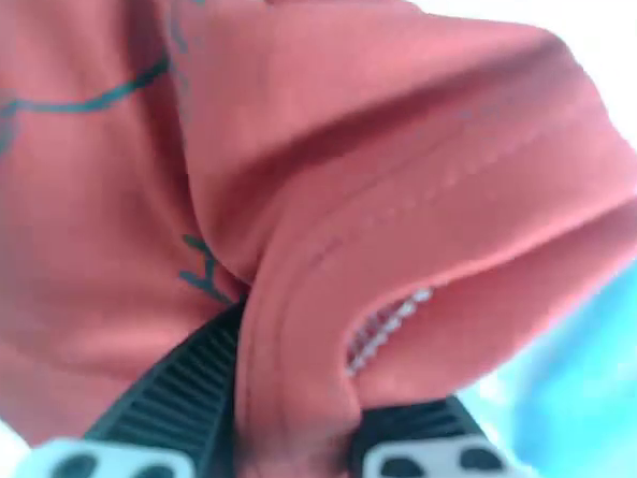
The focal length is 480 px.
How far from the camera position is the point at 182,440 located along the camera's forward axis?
83 millimetres

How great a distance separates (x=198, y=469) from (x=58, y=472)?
2.0 centimetres

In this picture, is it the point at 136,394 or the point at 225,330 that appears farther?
the point at 225,330

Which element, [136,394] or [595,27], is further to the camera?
[595,27]

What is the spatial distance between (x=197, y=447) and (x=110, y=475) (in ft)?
0.050

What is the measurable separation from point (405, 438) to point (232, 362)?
0.040 metres

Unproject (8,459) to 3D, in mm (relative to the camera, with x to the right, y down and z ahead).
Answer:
(-124, 88, 193)

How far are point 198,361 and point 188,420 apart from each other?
0.016 meters

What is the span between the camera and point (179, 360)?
4.04 inches

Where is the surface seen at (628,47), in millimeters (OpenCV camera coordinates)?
(93, -57, 145)

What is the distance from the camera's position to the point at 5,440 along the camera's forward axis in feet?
0.623

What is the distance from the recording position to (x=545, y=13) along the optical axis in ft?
0.463

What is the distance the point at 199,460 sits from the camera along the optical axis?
0.260 feet

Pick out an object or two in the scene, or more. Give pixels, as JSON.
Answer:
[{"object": "red shirt", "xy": [320, 177]}]

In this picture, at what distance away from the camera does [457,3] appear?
0.140 m

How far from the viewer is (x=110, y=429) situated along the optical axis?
0.084 m

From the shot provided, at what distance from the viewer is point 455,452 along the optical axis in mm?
76
